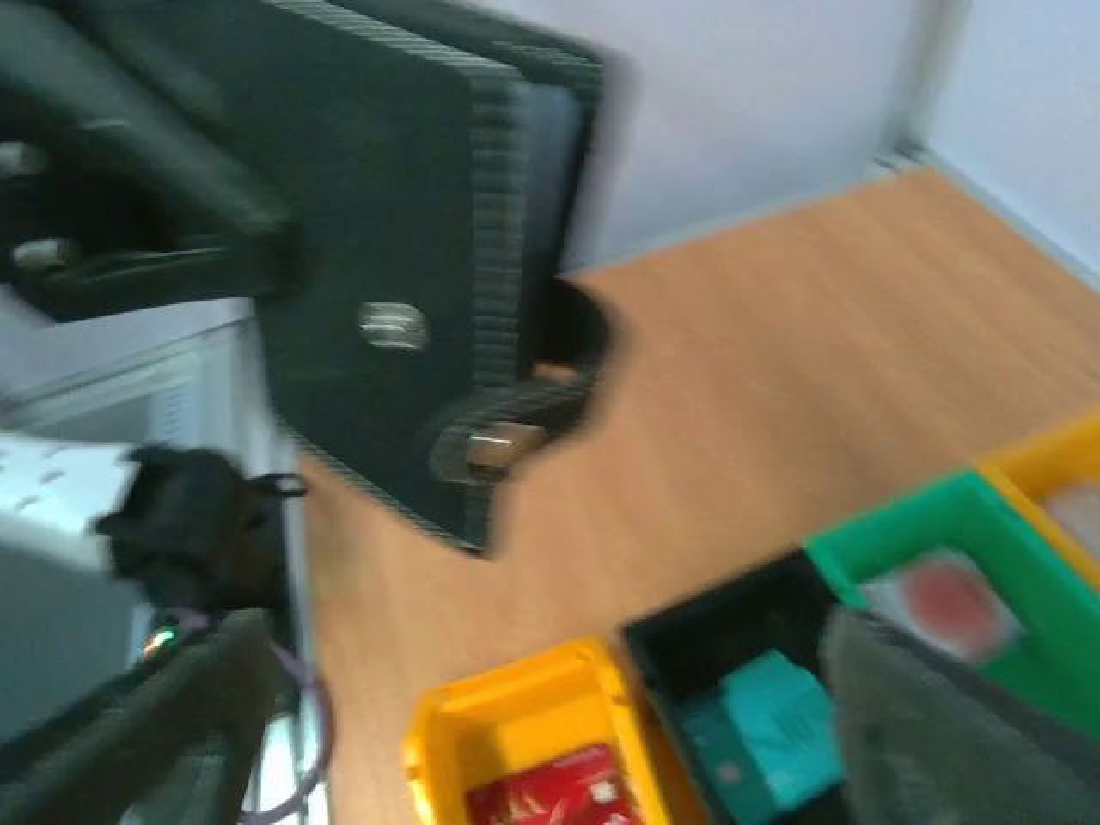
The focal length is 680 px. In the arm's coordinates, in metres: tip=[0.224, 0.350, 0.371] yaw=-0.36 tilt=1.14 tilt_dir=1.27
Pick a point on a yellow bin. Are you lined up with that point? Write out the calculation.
Yellow bin: pixel (490, 726)
Where the gripper would land if it went straight down: below the picture
Offset right in the picture ~ -0.078 m
Offset up in the picture ~ 0.080 m
Picture right, in the arm's axes = (cos(yaw), sin(yaw)) = (cos(-0.36), sin(-0.36)) = (0.936, -0.352)
Picture up, in the arm's axes = (-sin(yaw), cos(yaw)) = (0.352, 0.936)
Move = offset right * picture right + offset up * picture up = -0.078 * (0.936, -0.352) + 0.080 * (0.352, 0.936) = (-0.045, 0.102) m
New position = tip + move = (0.224, 0.350) + (-0.045, 0.102) = (0.179, 0.452) m
Distance to move = sqrt((-0.045)**2 + 0.102**2) = 0.111 m
Lined up (within 0.02 m)? 0.111 >= 0.02, so no
